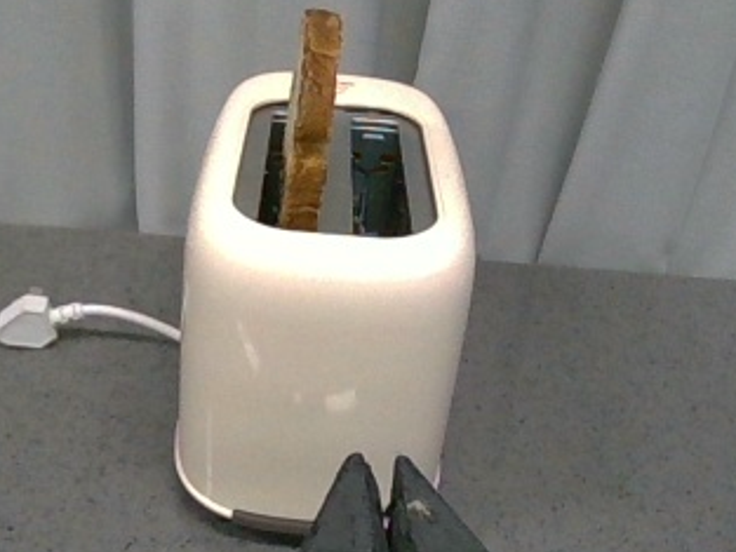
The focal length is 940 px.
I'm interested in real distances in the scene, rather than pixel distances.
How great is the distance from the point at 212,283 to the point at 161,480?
146 millimetres

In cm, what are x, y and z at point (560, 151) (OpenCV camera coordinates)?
(13.5, -8.7, 68.4)

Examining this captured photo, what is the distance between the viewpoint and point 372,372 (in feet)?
1.310

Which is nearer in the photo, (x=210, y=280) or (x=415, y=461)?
(x=210, y=280)

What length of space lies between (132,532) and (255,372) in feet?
0.386

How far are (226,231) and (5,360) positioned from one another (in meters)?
0.243

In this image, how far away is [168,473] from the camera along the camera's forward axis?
0.486m

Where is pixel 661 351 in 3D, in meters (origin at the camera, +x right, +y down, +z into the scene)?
(0.194, 0.051, 0.643)

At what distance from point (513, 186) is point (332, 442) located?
0.335 metres

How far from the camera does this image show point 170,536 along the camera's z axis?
0.447 metres

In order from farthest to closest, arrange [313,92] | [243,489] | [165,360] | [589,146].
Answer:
[589,146]
[165,360]
[243,489]
[313,92]

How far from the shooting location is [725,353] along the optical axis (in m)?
0.649

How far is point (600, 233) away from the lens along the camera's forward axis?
0.706m

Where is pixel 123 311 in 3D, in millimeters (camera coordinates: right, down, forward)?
(-151, 22, 567)

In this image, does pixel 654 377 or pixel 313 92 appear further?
pixel 654 377

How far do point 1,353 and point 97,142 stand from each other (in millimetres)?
191

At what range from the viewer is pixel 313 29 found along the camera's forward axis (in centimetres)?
39.7

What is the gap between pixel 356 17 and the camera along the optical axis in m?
0.628

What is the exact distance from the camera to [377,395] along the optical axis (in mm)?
406

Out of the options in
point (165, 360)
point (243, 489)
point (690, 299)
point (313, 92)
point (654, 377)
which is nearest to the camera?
point (313, 92)

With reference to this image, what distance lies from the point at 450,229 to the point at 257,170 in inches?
3.84

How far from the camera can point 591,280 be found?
715 mm

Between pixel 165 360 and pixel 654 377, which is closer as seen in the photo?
pixel 165 360
